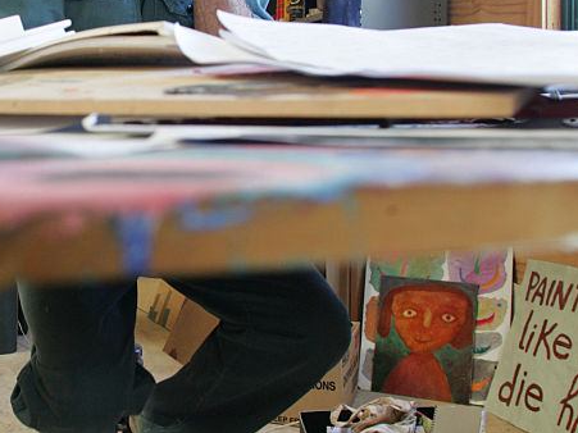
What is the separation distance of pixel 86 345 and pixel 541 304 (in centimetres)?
144

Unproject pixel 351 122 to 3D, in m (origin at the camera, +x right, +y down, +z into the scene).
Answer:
(0.03, -0.05, 0.39)

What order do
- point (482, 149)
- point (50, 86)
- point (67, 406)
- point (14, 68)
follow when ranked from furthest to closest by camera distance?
point (67, 406) > point (14, 68) > point (50, 86) > point (482, 149)

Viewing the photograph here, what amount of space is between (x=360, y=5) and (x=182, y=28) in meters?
2.41

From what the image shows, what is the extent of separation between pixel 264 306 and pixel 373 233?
97 cm

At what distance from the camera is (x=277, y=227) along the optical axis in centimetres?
21

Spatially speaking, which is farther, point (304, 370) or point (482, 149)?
point (304, 370)

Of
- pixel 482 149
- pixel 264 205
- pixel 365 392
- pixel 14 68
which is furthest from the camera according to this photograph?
pixel 365 392

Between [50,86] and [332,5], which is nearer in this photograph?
[50,86]

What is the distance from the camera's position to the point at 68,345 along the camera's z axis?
43.2 inches

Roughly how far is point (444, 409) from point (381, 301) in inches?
30.3

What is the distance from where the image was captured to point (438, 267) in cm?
241

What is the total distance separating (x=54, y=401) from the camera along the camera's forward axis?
1.13 meters

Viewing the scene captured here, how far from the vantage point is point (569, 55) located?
17.3 inches

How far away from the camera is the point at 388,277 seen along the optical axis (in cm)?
242

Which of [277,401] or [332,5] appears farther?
[332,5]

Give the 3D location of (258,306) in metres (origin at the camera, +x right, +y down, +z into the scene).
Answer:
(-0.05, 0.13, 1.19)

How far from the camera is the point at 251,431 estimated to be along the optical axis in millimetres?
1261

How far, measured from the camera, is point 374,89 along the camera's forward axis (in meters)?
0.39

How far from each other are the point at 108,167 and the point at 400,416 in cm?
163

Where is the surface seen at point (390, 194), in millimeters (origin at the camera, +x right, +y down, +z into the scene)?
(26, -6, 222)

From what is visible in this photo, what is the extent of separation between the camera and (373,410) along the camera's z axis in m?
1.76

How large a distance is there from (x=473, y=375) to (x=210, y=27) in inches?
53.5
